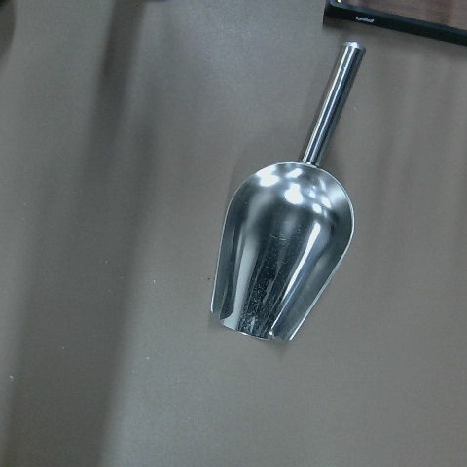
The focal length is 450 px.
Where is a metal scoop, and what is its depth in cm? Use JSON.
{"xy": [290, 216], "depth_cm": 35.6}
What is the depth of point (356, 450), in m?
0.382
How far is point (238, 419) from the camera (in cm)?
37.9
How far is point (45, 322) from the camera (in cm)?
37.4
